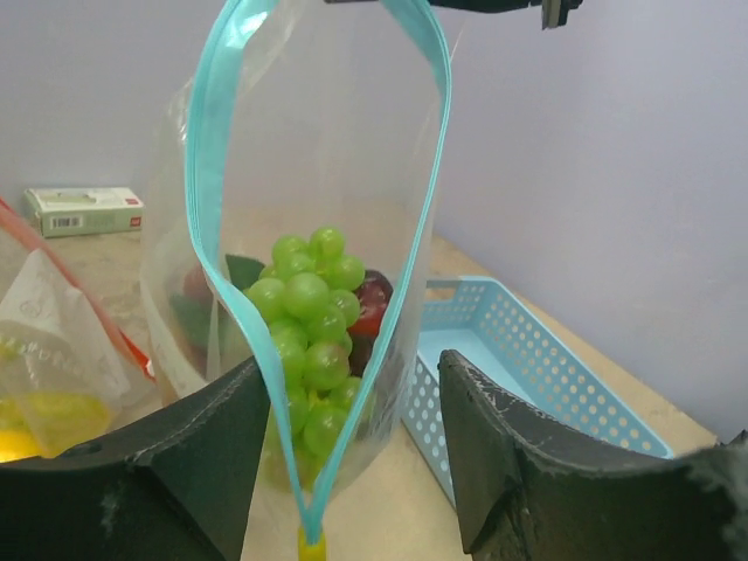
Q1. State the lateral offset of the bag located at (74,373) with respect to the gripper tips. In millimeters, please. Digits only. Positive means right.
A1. -179

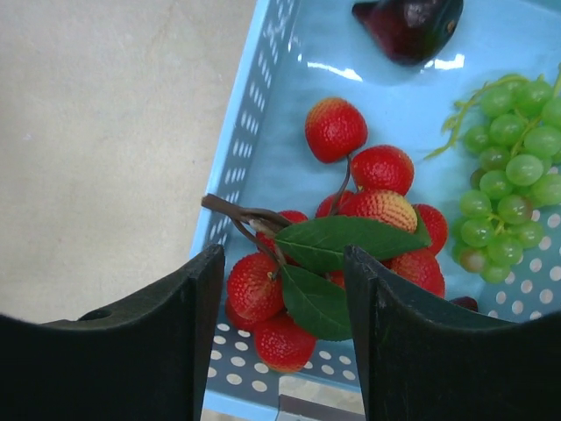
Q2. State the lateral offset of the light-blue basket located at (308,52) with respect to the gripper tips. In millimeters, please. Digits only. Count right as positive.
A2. 16

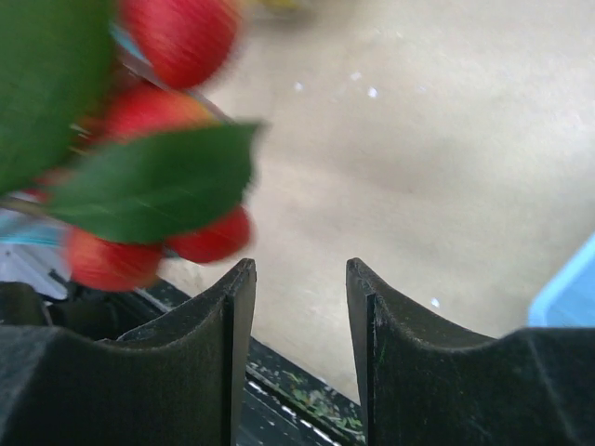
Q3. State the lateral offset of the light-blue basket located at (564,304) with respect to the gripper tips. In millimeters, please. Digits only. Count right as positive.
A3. 112

